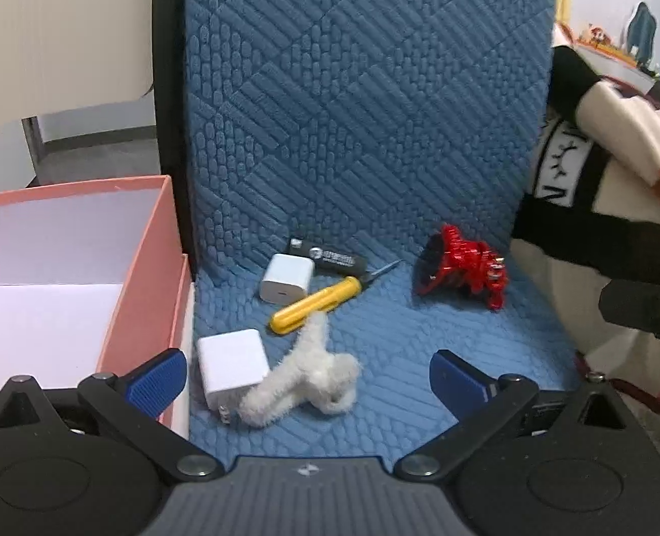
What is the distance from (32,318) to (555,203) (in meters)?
0.58

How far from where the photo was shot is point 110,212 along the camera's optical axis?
0.31 metres

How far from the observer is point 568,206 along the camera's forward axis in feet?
1.17

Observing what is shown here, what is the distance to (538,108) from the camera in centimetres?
34.8

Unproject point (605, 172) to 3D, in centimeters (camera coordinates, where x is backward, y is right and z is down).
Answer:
(-32.2, 29.7, -10.2)

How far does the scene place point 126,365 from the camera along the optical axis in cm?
17.8

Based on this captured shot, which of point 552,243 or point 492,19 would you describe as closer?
point 492,19

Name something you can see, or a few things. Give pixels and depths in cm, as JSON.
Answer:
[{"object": "empty pink box", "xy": [144, 261], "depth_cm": 22.8}, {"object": "blue seat", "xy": [412, 342], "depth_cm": 33.5}]

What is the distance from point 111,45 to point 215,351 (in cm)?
28.2

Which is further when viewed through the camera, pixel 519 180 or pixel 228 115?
pixel 519 180

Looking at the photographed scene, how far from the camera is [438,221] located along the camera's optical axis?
1.342ft

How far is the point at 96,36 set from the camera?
24.4 centimetres

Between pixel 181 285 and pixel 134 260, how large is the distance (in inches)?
4.69

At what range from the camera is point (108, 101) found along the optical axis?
28.0 centimetres

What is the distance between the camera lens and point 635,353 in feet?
0.83

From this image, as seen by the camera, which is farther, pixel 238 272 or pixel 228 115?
pixel 238 272

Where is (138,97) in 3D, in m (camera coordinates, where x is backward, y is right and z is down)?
(-0.286, -0.170, -0.154)

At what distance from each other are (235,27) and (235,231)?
0.19m
